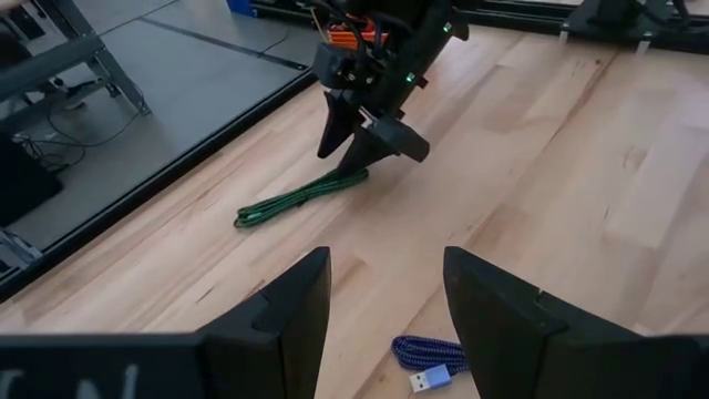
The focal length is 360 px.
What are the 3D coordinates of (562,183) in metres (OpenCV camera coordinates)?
(0.218, -0.021, 0.380)

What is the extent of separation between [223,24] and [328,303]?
403.6 centimetres

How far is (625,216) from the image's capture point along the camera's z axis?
339 mm

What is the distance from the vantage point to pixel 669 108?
42.6 centimetres

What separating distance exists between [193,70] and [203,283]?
3.00m

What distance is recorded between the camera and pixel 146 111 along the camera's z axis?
2.53 meters

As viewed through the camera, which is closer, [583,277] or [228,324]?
[228,324]

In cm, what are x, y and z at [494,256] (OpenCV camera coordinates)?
(12.9, 5.1, 33.7)

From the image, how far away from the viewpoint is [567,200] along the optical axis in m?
0.36

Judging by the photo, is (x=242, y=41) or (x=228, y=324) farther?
(x=242, y=41)

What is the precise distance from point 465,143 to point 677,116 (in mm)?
241

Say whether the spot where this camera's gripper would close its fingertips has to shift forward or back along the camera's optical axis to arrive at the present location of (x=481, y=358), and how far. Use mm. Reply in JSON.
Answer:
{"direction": "back", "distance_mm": 28}

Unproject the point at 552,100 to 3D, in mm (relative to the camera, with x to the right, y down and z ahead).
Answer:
(261, -137, 477)

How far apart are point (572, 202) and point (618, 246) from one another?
0.06 meters

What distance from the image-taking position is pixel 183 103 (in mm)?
2533

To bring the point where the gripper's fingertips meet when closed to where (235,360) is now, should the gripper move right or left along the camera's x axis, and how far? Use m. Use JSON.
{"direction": "left", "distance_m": 0.025}

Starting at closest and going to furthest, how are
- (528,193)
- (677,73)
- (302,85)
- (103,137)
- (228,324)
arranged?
(228,324) < (528,193) < (677,73) < (302,85) < (103,137)

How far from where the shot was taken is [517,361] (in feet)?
0.22

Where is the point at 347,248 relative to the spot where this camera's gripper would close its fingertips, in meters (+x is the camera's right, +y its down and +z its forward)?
(-0.021, 0.029, 0.265)

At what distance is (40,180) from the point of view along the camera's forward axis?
199.7 cm

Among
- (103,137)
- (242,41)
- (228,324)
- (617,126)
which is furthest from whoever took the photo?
(242,41)

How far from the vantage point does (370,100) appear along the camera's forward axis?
0.38 metres

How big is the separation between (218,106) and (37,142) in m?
1.29

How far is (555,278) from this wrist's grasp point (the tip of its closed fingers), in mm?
263

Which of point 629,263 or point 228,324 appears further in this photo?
point 629,263

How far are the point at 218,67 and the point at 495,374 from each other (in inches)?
125.35

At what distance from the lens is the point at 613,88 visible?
472 millimetres
